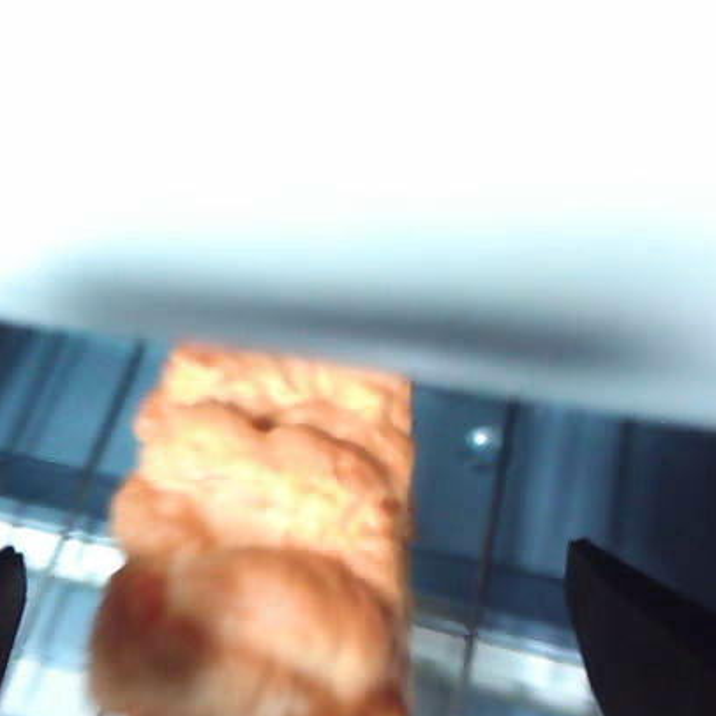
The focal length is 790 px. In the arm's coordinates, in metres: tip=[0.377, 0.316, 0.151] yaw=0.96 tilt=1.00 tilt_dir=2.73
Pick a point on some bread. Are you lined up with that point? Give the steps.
Bread: pixel (253, 487)
Where the gripper would land if lowered vertically: (300, 569)
Gap right in the image: about -0.005 m
Gap up in the image: about 0.010 m
Image right, in the arm's axes = (cos(yaw), sin(yaw)) = (cos(0.96), sin(0.96)) = (0.574, 0.819)
Image up, in the arm's axes = (-sin(yaw), cos(yaw)) = (-0.819, 0.574)
Move = gap right * image right + gap up * image up = -0.005 * (0.574, 0.819) + 0.010 * (-0.819, 0.574) = (-0.011, 0.002) m
Target = tip + move = (0.377, 0.316) + (-0.011, 0.002) = (0.366, 0.318) m
Length of the move = sqrt((-0.011)^2 + 0.002^2) = 0.011 m
Lined up (within 0.02 m)? 0.011 < 0.02, so yes
